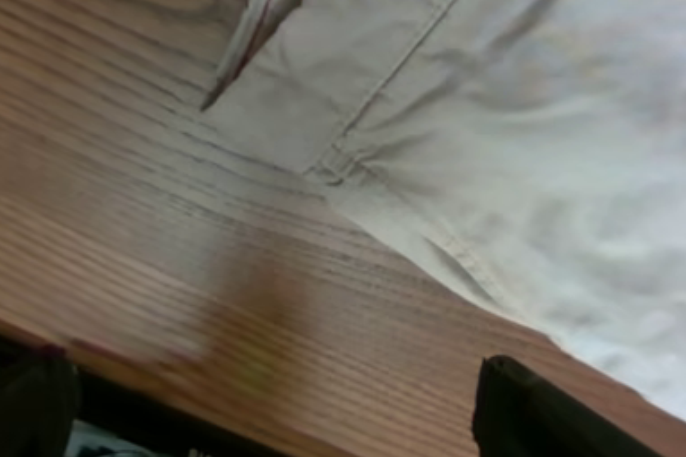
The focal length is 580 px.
Operator: Operator question: is the beige shorts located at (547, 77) to the gripper's left in this view?
Robot: No.
Operator: Estimate how much forward motion is left before the fingertips come level with the beige shorts. In mm, please. Leave out the unit.
Robot: 115
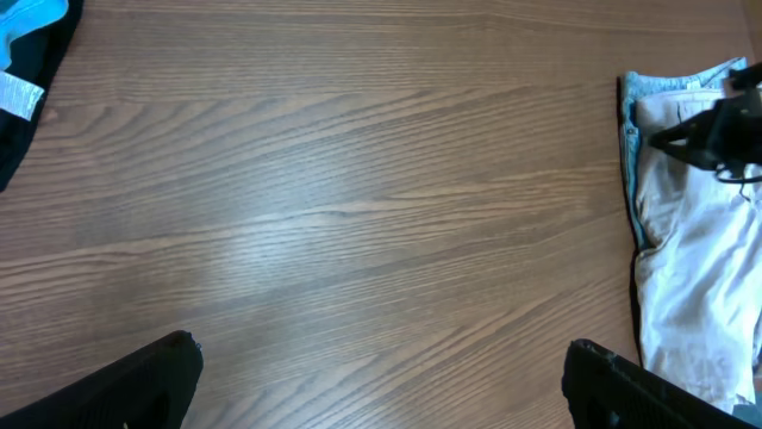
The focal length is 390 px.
Operator: Operator question: is the dark garment located at (38, 49) to the gripper's left in this view?
Robot: Yes.
Operator: Estimate how much forward motion is left before the fingertips come level with the dark garment located at (38, 49). In mm, please. Leave out the unit.
Robot: 250
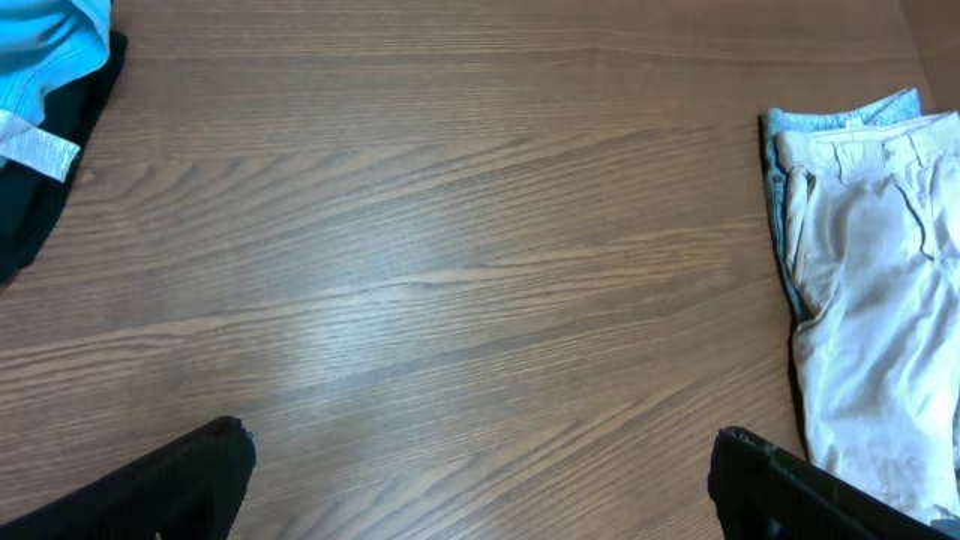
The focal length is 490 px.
Operator: Operator question: is the dark garment located at (35, 194) to the gripper's left in this view?
Robot: Yes.
Operator: Estimate how much forward motion is left before the fingertips come level with the dark garment located at (35, 194). In mm, please. Leave out the unit.
Robot: 229
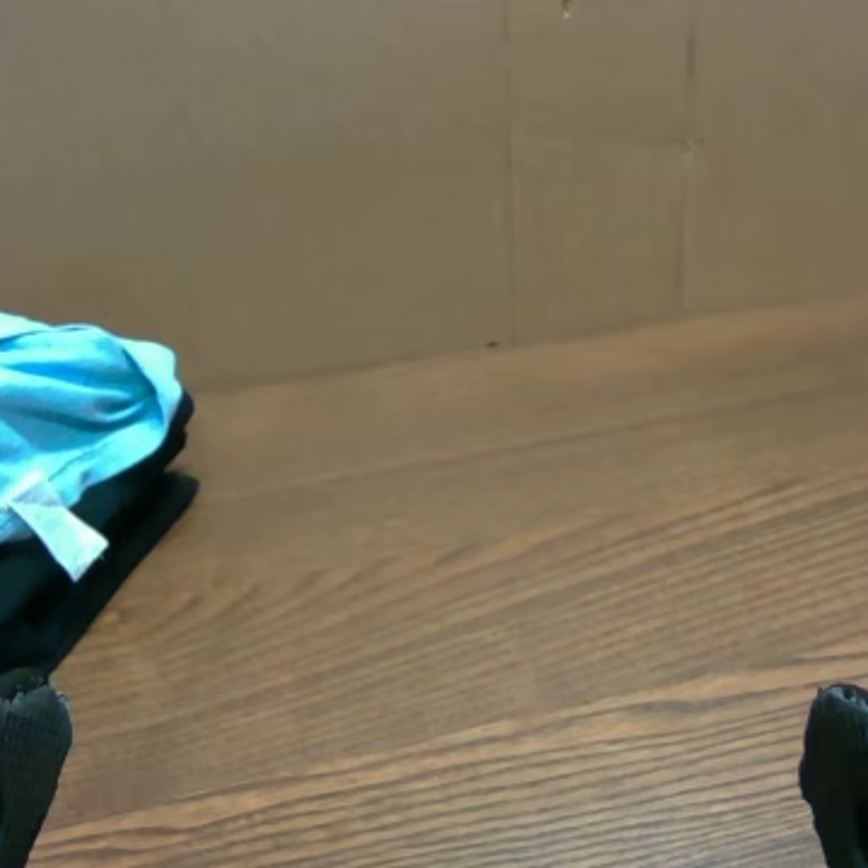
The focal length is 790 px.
Operator: Operator question: is the dark garment located at (8, 613) to the gripper's left in this view?
Robot: Yes.
Operator: Estimate how much forward motion is left before the fingertips come level with the dark garment located at (8, 613). In mm, please. Leave out the unit.
Robot: 188
